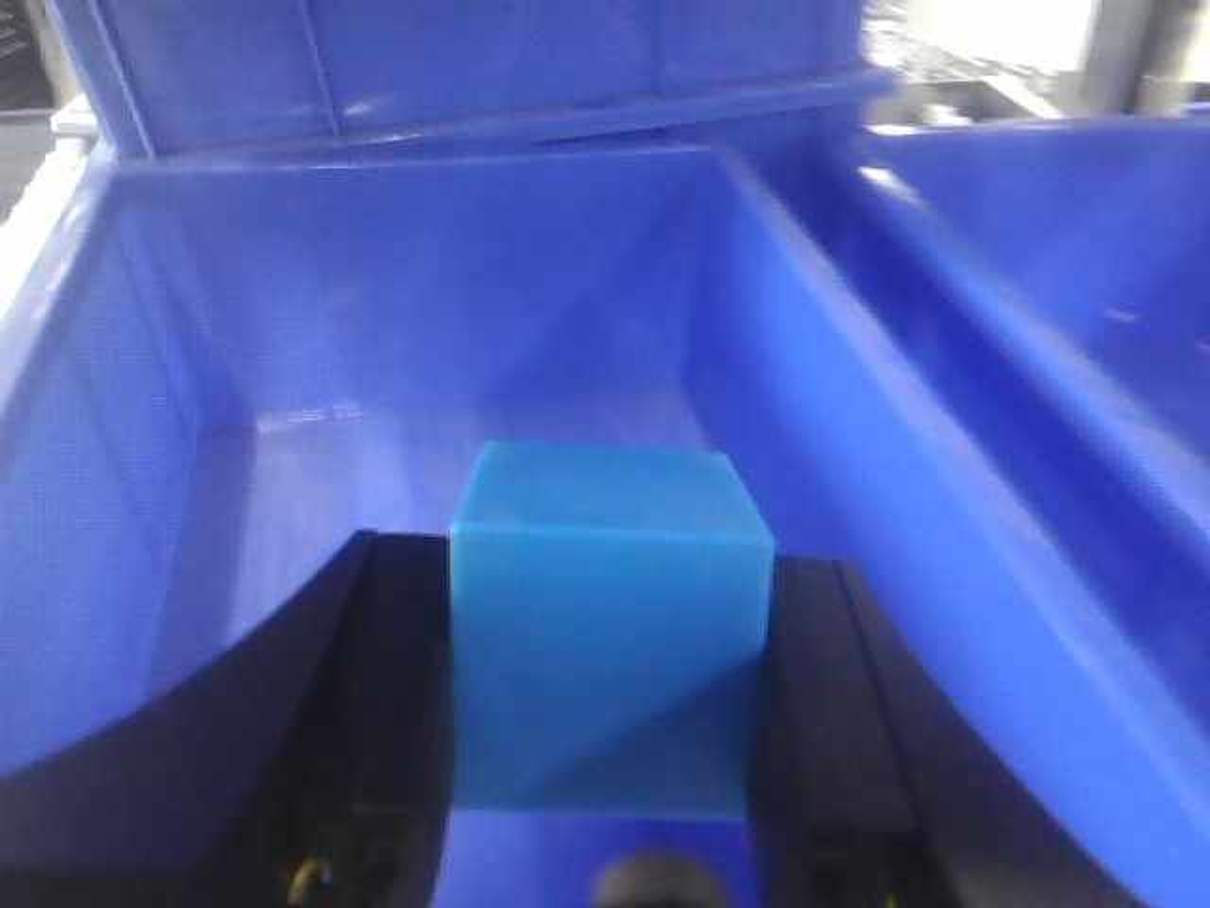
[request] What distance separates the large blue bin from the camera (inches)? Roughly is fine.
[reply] Maybe 22 in.
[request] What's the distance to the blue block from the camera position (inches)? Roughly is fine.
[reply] The camera is 4 in from the blue block.
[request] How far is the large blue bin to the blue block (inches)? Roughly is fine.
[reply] Somewhere around 20 in.
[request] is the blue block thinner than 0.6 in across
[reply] no
